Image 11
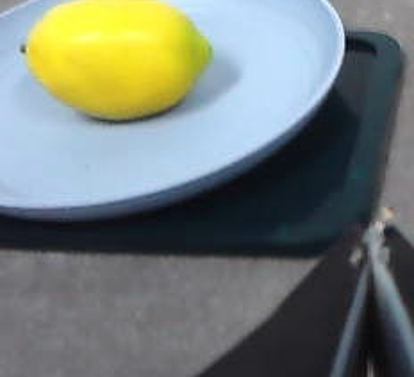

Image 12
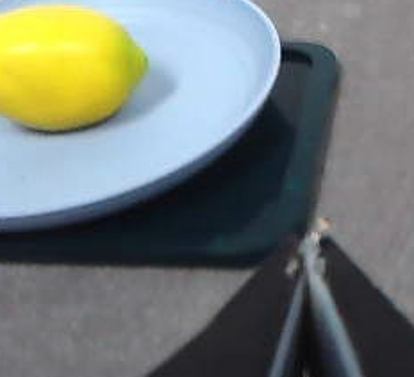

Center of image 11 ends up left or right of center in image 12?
left
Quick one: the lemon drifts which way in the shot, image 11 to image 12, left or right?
left
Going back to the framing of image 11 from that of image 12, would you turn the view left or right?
left
